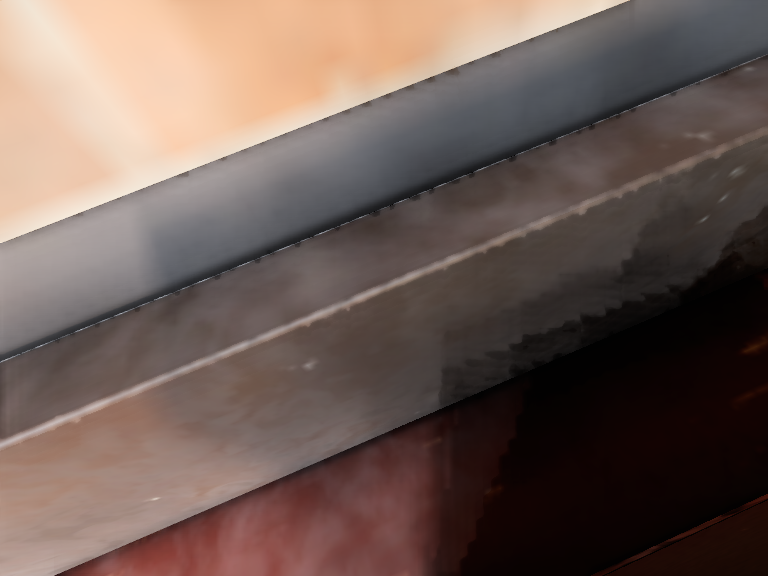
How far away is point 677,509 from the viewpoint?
0.235m

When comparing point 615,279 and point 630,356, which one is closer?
point 615,279

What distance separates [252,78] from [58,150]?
0.070 m

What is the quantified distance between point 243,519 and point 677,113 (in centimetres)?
39.0

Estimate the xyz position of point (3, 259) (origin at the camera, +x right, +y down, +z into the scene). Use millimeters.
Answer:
(-154, -12, 143)

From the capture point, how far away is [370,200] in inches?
7.19

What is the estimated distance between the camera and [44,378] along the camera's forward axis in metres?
0.159

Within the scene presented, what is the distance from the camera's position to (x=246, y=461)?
0.791ft

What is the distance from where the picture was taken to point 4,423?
149mm

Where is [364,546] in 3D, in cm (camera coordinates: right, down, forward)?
(-1.4, 18.8, 25.7)

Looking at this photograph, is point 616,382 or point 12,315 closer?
point 12,315

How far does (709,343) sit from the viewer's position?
29.0 cm

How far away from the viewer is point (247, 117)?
13.3 centimetres

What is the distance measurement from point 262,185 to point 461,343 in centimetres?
14.1

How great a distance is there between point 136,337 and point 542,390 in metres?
0.286

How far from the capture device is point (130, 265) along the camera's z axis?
164 mm

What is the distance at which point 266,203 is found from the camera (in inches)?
6.46

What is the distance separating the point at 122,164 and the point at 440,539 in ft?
0.946

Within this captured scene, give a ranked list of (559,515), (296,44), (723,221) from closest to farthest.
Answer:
1. (296,44)
2. (723,221)
3. (559,515)

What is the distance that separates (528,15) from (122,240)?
19.2 centimetres

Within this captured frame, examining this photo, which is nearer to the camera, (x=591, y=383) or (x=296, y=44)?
(x=296, y=44)

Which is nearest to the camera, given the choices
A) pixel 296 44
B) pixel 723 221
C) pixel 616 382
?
pixel 296 44

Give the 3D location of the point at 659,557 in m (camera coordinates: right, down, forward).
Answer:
(0.151, 0.148, 0.194)
